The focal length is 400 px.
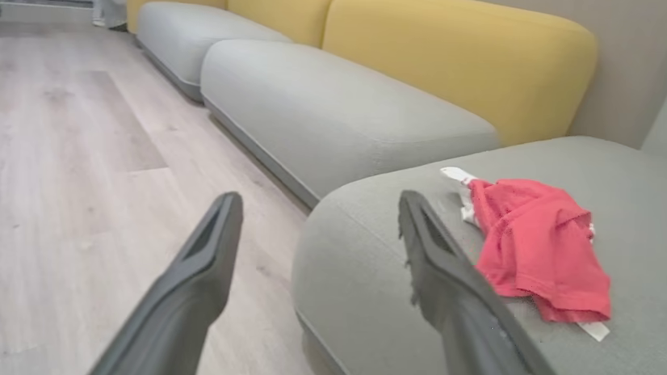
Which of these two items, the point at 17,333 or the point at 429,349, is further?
the point at 17,333

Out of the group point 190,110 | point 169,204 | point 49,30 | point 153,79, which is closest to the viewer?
point 169,204

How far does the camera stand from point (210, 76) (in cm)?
159.8

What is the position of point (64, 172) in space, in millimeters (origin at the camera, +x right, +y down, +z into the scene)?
(-809, -45, 1163)

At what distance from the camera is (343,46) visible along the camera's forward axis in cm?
182.7

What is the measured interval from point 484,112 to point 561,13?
0.447 m

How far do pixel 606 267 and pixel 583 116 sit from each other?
928 mm

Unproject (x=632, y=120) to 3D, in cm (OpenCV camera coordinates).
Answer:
(91.4, -20.3, 117.8)

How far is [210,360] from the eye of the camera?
731mm

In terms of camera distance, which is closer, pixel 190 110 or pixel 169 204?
pixel 169 204

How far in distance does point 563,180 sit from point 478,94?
56.4cm

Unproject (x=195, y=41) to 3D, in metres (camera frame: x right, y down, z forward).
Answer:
(-0.620, -0.652, 1.707)

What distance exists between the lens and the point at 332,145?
3.326 feet

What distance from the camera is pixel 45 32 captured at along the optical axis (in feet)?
8.427

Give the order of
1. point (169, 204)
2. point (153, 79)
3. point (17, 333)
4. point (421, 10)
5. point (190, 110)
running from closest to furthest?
point (17, 333) < point (169, 204) < point (421, 10) < point (190, 110) < point (153, 79)

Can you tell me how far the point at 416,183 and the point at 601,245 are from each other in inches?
11.58

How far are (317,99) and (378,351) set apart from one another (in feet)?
2.418

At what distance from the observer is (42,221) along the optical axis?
0.961 meters

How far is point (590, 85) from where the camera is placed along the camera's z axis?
125.2 centimetres

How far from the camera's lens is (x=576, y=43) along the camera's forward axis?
1.134m

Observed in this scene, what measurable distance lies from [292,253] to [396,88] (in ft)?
2.106

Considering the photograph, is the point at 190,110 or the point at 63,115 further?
the point at 190,110

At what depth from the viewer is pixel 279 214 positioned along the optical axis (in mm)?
1176
